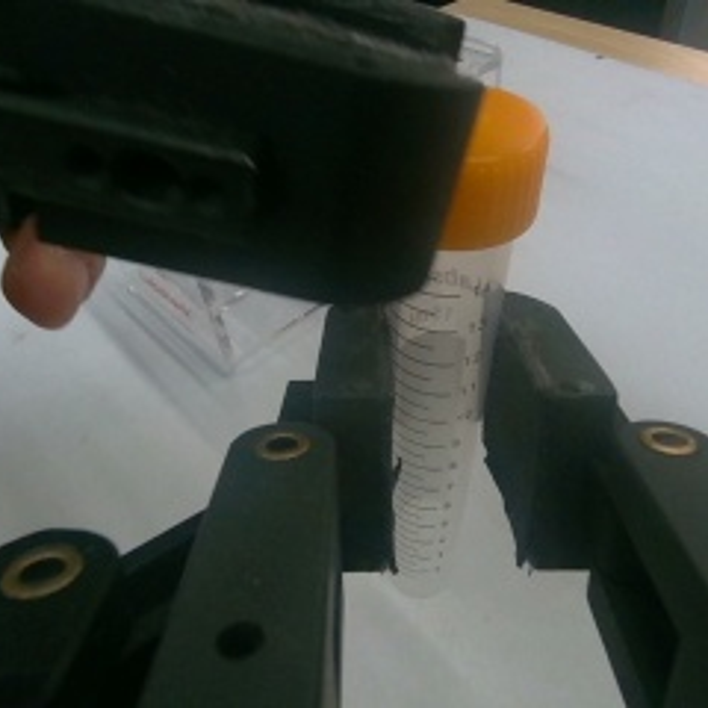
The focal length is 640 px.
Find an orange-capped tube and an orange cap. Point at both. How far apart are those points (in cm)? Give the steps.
Orange-capped tube: at (446, 317), depth ≈ 7.8 cm
Orange cap: at (494, 207), depth ≈ 6.7 cm
Difference in the image plane ≈ 1.1 cm
Depth difference = 7.8 − 6.7 = 1.1 cm
Total distance = √(difference in the image plane² + depth difference²) = √(1.1² + 1.1²) = 1.6 cm
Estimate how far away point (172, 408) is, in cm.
23.0
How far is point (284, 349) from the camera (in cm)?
24.7
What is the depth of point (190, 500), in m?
0.20
